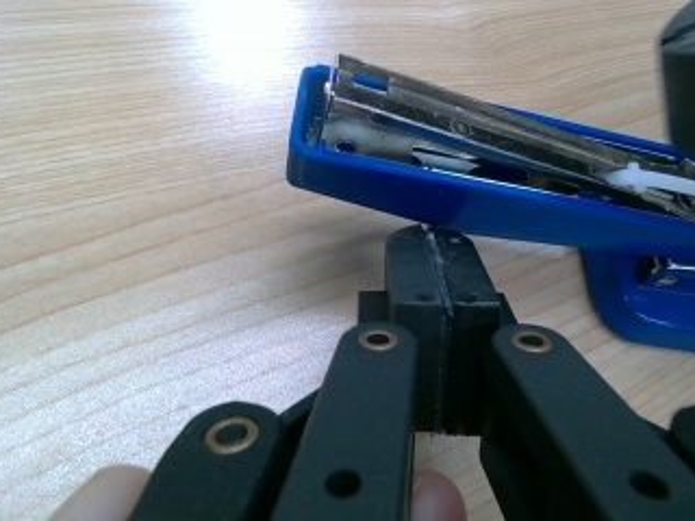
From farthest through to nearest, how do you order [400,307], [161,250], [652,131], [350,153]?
1. [652,131]
2. [161,250]
3. [350,153]
4. [400,307]

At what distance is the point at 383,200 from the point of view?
8.7cm

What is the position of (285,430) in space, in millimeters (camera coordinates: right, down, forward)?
(-7, 18, 51)

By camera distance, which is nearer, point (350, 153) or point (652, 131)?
point (350, 153)

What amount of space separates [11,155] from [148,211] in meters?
0.037

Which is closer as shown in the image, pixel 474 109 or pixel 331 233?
pixel 474 109

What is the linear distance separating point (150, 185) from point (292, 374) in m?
0.061

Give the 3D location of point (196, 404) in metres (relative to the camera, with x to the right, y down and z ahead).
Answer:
(-0.030, 0.029, 0.097)

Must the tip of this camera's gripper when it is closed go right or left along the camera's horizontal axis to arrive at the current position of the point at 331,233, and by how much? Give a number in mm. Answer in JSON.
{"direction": "left", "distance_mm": 21}

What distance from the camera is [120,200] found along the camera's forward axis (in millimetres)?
119

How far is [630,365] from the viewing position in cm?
11.4

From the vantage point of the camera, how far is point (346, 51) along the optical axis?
6.33 inches

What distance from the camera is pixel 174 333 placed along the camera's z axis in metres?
0.104

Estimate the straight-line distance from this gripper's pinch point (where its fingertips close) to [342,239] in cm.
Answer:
2.4

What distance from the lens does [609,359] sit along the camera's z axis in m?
0.114

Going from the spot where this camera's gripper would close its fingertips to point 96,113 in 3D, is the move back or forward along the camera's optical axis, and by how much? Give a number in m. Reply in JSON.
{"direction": "forward", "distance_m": 0.019}

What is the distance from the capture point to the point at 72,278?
0.107m

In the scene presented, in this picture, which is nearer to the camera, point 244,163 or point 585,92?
point 244,163

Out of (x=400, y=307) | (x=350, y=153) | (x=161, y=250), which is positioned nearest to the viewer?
(x=400, y=307)

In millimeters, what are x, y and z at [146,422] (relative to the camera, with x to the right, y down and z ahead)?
(-39, 31, 94)

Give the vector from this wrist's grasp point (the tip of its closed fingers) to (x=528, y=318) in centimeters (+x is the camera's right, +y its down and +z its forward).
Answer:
(2.9, 0.7, 0.4)

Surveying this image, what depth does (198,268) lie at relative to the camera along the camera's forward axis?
112 mm

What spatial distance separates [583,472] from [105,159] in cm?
12.6

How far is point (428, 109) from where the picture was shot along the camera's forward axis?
0.083 metres

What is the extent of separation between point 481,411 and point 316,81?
6.1 cm

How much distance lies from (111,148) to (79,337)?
52 millimetres

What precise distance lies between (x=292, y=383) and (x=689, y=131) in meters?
0.087
